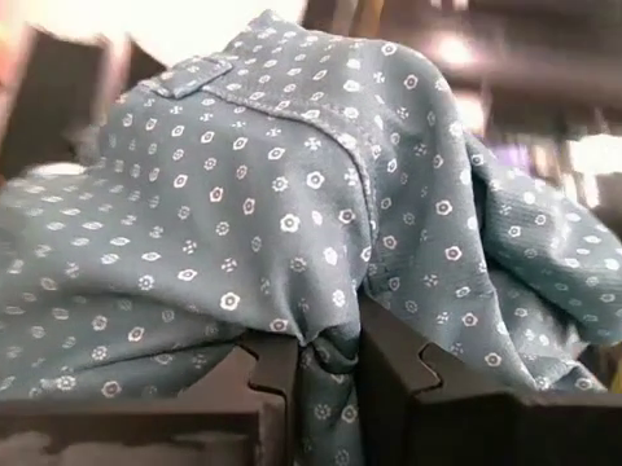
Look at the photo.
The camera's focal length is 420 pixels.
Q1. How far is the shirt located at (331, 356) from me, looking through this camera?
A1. about 3.1 in

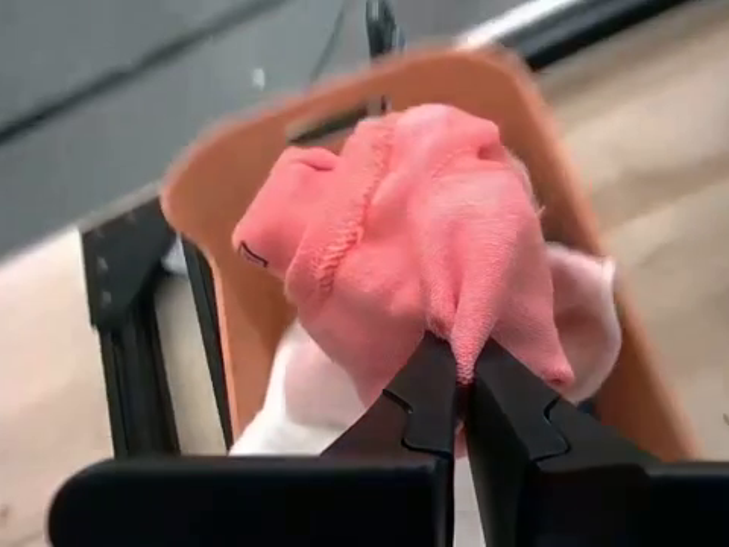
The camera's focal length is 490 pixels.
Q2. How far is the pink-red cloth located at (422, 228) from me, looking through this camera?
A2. about 4.3 in

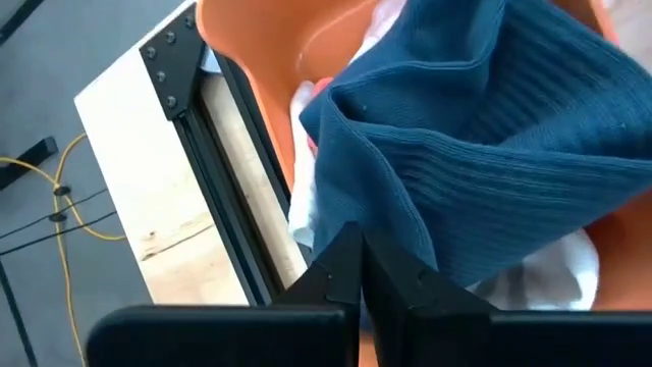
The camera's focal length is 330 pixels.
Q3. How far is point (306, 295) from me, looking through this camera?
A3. about 2.4 in

